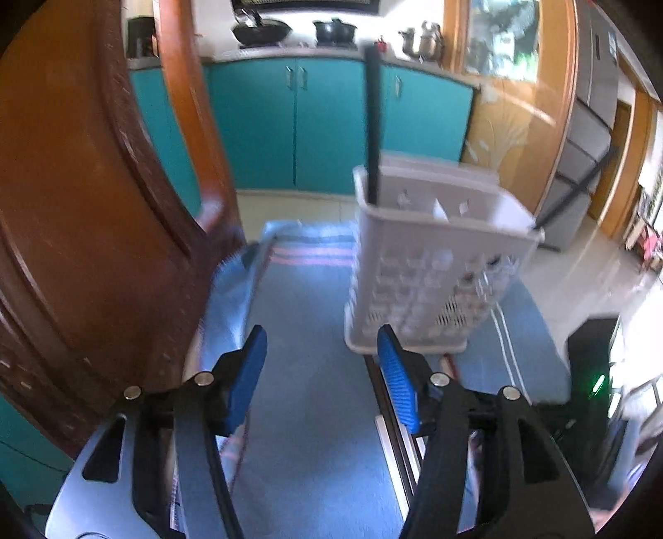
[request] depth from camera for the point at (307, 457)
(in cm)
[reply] 15.6cm
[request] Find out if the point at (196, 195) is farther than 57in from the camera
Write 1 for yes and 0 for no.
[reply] 0
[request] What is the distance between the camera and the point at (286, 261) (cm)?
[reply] 30.8cm
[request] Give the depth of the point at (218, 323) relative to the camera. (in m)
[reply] 0.238m
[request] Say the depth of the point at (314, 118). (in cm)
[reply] 100.0cm
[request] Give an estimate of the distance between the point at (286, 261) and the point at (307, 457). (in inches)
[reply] 8.6in
